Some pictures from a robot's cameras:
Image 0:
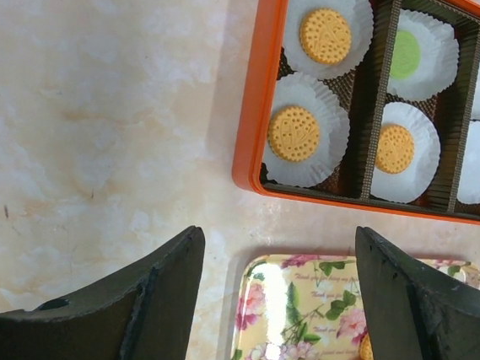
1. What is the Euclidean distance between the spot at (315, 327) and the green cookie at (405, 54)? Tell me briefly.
I get 28.4 centimetres.
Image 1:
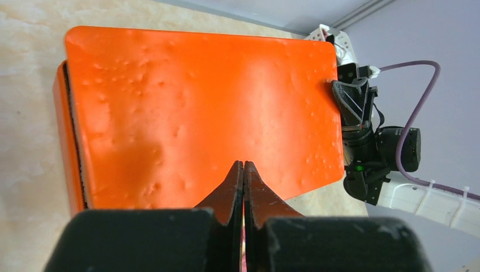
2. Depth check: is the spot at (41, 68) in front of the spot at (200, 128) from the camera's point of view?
no
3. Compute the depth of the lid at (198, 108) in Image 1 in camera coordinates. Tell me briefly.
Roughly 23.1 centimetres from the viewpoint.
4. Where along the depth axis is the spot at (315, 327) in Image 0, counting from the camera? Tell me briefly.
Maybe 34.7 centimetres.
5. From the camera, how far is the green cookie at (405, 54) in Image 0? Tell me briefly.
It's roughly 34.9 centimetres from the lens.
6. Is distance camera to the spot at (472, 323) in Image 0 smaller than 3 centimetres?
no
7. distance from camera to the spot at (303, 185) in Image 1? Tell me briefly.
Close to 30.4 centimetres.
